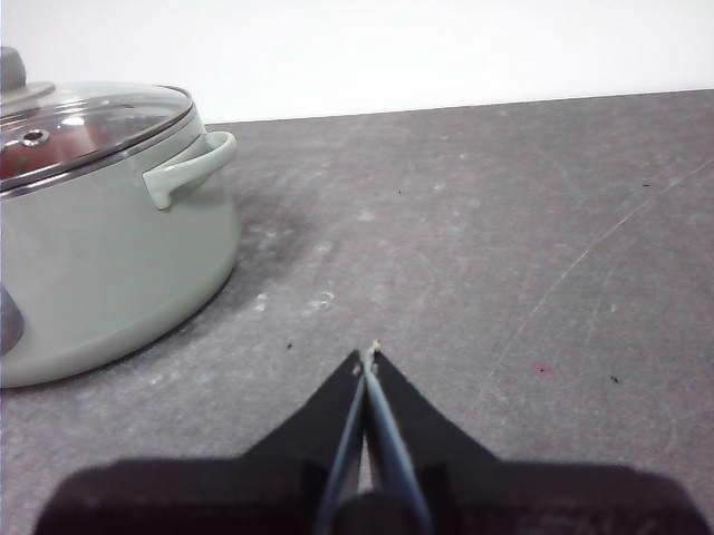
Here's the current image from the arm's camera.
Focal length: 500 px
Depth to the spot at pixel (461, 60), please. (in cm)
71.1 cm.
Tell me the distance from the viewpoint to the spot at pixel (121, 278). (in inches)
11.9 in.
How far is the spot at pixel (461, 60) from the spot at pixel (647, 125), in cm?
26.6 cm.
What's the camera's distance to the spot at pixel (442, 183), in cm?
51.8 cm.
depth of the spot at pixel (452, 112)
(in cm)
71.6 cm.
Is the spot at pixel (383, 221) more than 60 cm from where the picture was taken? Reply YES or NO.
NO.
